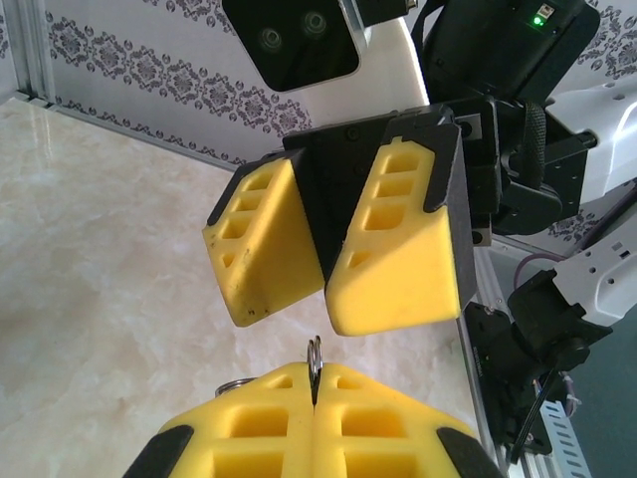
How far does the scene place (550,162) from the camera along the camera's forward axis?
0.740 feet

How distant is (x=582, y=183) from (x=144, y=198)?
0.478m

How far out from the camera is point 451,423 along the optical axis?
6.6cm

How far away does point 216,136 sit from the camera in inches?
26.92

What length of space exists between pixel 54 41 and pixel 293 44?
0.661 metres

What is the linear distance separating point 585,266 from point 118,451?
0.454 meters

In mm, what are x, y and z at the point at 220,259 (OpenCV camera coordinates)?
(-29, 5, 123)

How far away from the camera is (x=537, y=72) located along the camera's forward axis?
0.645 ft

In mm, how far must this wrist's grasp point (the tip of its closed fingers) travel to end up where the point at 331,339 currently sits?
366

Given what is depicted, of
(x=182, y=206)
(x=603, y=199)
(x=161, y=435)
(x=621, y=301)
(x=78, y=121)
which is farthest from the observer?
(x=603, y=199)

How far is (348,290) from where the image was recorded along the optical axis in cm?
9.8

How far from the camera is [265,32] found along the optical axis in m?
0.138

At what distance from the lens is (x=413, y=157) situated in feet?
0.398

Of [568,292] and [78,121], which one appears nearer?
[568,292]

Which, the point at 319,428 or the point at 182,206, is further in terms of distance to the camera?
the point at 182,206

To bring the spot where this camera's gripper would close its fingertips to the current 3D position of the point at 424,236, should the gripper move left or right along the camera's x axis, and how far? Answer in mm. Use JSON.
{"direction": "right", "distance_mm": 27}

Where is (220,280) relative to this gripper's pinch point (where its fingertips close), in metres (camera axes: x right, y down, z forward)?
(-0.028, -0.023, 0.024)

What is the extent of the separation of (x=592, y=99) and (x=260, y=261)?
24.7 cm

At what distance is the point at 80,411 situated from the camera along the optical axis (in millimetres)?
318

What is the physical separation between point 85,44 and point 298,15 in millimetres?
634

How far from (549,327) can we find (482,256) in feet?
0.924

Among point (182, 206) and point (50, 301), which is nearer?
point (50, 301)

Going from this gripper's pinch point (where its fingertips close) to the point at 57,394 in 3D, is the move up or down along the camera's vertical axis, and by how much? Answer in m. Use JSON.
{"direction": "down", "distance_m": 0.092}

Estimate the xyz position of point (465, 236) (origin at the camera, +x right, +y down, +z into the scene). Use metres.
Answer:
(0.047, -0.002, 0.121)

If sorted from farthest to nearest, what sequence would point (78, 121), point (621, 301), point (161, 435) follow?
point (78, 121)
point (621, 301)
point (161, 435)

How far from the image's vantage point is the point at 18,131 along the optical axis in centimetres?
53.0

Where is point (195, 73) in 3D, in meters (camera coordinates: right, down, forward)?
(-0.184, -0.268, 0.617)
